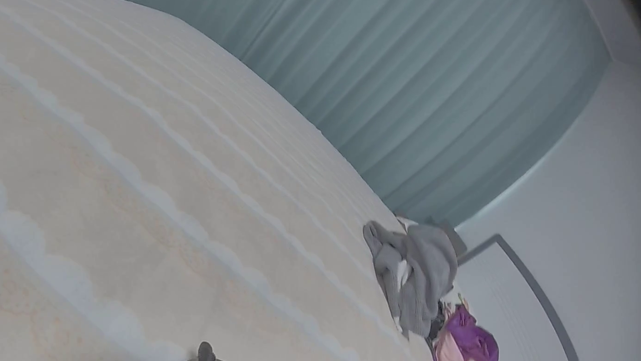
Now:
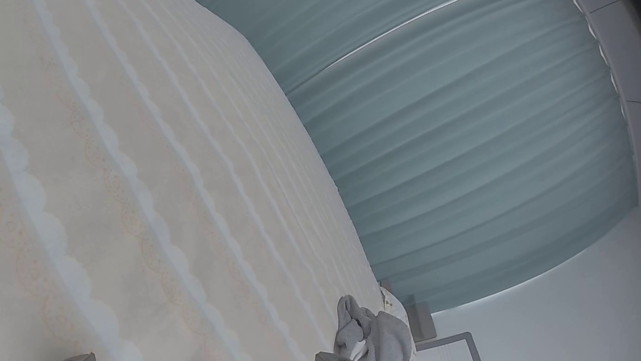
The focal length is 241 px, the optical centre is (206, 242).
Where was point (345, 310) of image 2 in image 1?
[373, 237]
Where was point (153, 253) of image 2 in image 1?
[123, 193]
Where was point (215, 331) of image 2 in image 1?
[232, 272]
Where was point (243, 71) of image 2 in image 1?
[186, 41]
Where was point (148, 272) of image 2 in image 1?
[120, 214]
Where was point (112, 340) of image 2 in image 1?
[87, 302]
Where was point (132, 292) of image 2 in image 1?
[103, 238]
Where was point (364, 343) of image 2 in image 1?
[406, 263]
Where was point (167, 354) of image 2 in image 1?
[173, 310]
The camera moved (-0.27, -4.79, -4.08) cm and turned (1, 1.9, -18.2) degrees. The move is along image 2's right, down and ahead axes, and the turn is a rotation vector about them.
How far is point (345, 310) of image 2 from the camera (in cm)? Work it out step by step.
Same point in image 1: (373, 237)
Lens distortion: too large to triangulate
Estimated depth ≈ 44.5 cm
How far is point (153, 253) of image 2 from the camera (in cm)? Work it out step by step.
Same point in image 1: (123, 193)
Lens distortion: small
Without the rotation = (123, 193) rotated by (-1, -1.9, 18.2) degrees = (133, 172)
Parallax in y = 172 - 253 = -81 px
Pixels from centre = 172 - 242 = -70 px
Depth = (focal length · move down - pixels from centre · move ahead) / parallax = (241 · (-4.79) - (-70) · (-4.08)) / (-81) = (-1154.39 - 285.6) / (-81) = -1439.99 / (-81) = 17.8 cm
